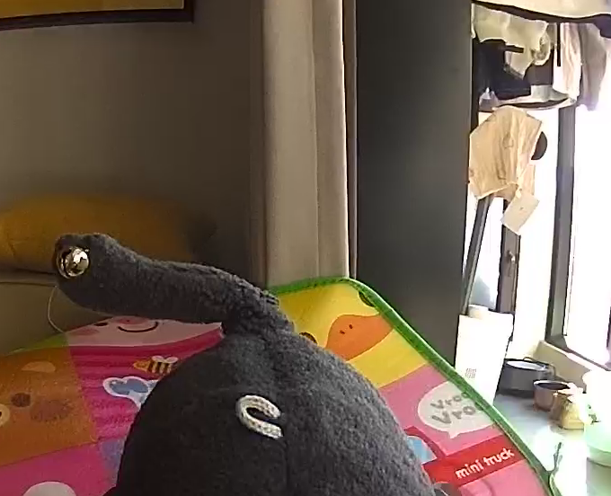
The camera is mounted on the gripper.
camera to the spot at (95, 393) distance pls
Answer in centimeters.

~58.9 cm

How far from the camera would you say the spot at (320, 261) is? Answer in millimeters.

~766 mm

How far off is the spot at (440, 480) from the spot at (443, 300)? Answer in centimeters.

~58.2 cm

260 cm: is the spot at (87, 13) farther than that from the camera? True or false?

false

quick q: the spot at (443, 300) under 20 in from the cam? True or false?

false

